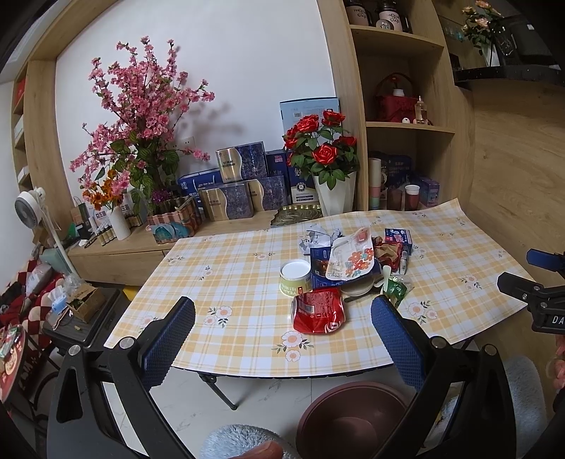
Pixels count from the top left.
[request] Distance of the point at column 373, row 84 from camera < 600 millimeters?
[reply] No
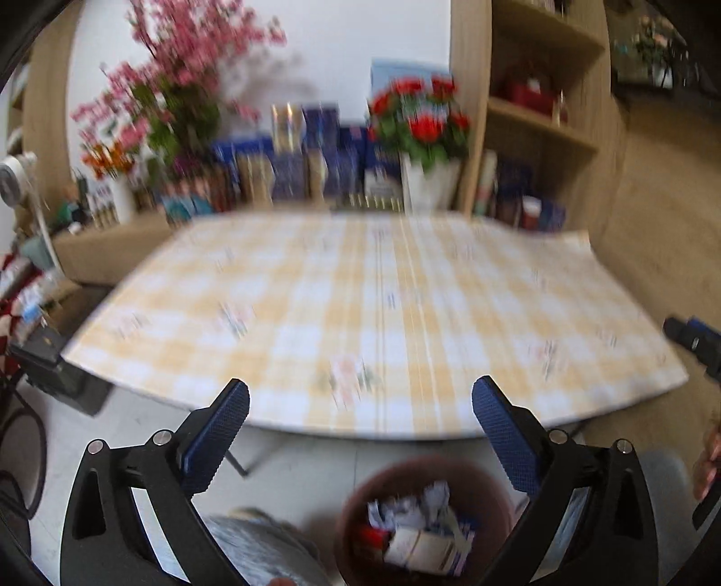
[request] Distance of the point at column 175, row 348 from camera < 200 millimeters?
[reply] No
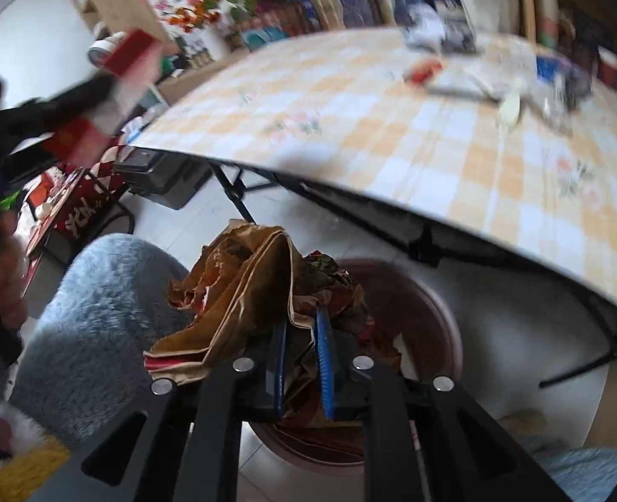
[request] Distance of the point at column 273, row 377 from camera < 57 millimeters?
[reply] No
